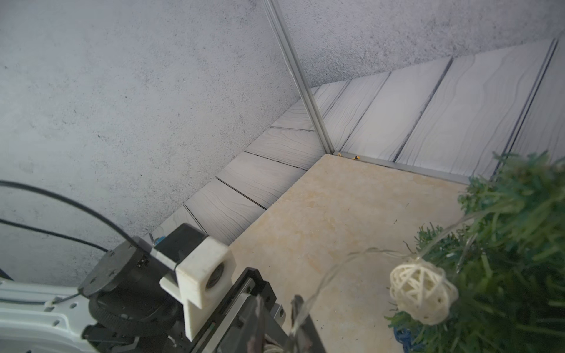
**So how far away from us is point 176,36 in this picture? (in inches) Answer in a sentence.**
Point 176,36 sits about 20.0 inches away.

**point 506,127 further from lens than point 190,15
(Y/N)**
N

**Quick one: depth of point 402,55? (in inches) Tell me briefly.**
17.2 inches from the camera.

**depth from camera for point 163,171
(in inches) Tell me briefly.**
Around 22.8 inches.

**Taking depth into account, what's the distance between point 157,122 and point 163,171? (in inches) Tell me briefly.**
Around 5.1 inches.

